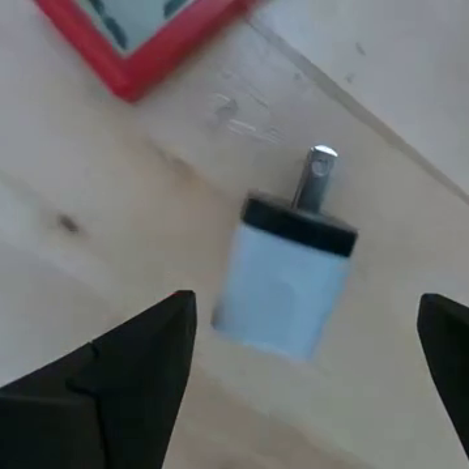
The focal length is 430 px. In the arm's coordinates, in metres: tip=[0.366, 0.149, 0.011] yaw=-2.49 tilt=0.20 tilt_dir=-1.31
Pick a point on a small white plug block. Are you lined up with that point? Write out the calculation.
Small white plug block: pixel (286, 272)
Where the gripper would land: (311, 309)
Offset right in the picture: about -0.008 m
Offset up in the picture: about 0.014 m
Picture right, in the arm's axes = (cos(yaw), sin(yaw)) = (cos(-2.49), sin(-2.49)) = (-0.795, -0.606)
Picture up, in the arm's axes = (-sin(yaw), cos(yaw)) = (0.606, -0.795)
Move = offset right * picture right + offset up * picture up = -0.008 * (-0.795, -0.606) + 0.014 * (0.606, -0.795) = (0.015, -0.006) m
Target = tip + move = (0.366, 0.149) + (0.015, -0.006) = (0.381, 0.143) m
Length of the move = sqrt(0.015^2 + (-0.006)^2) = 0.016 m
Lined up (within 0.02 m)? 0.016 < 0.02, so yes
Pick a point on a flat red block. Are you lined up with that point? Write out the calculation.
Flat red block: pixel (145, 32)
Where the gripper would land: (311, 309)
Offset right in the picture: about -0.040 m
Offset up in the picture: about 0.067 m
Picture right, in the arm's axes = (cos(yaw), sin(yaw)) = (cos(-2.49), sin(-2.49)) = (-0.795, -0.606)
Picture up, in the arm's axes = (-sin(yaw), cos(yaw)) = (0.606, -0.795)
Move = offset right * picture right + offset up * picture up = -0.040 * (-0.795, -0.606) + 0.067 * (0.606, -0.795) = (0.072, -0.029) m
Target = tip + move = (0.366, 0.149) + (0.072, -0.029) = (0.438, 0.120) m
Length of the move = sqrt(0.072^2 + (-0.029)^2) = 0.078 m
Lined up (within 0.02 m)? 0.078 >= 0.02, so no
